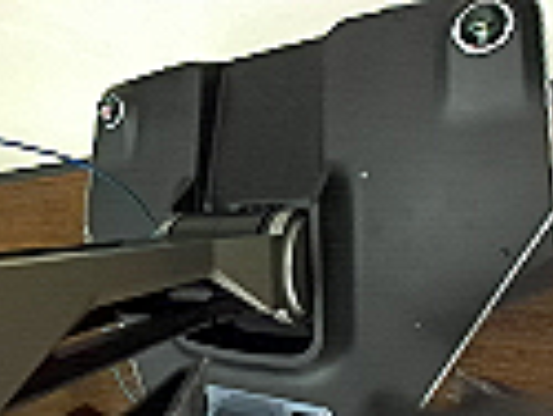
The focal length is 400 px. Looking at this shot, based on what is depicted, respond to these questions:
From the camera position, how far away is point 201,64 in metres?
0.59

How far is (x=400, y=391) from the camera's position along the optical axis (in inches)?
15.90

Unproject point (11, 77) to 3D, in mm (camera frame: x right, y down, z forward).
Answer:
(-813, -401, 1216)

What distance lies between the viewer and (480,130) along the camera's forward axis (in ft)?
1.33

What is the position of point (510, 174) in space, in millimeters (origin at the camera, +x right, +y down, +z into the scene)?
(228, -32, 390)

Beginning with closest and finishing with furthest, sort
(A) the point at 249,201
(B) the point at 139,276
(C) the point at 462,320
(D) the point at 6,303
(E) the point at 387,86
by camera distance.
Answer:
(D) the point at 6,303 → (B) the point at 139,276 → (C) the point at 462,320 → (E) the point at 387,86 → (A) the point at 249,201

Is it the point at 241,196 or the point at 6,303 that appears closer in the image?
the point at 6,303

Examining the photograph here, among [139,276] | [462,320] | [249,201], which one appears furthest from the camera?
[249,201]

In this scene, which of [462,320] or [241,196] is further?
[241,196]

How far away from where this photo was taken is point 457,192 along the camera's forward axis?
40.9 centimetres

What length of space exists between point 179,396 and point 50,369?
14.8 cm

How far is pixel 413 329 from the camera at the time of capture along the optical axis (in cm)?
40.7

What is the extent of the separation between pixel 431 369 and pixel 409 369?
21 millimetres

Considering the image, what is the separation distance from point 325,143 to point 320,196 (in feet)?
0.24

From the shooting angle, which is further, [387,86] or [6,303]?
[387,86]

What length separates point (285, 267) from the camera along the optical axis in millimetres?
398

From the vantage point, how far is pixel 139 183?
0.61 m

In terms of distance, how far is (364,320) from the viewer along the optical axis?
16.73 inches

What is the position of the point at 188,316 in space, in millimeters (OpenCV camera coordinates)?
(-73, 90, 331)

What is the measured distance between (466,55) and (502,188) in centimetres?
14.3

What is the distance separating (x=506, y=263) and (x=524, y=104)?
15.6 centimetres

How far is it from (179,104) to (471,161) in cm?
40.5

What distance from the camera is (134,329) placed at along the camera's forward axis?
0.933ft
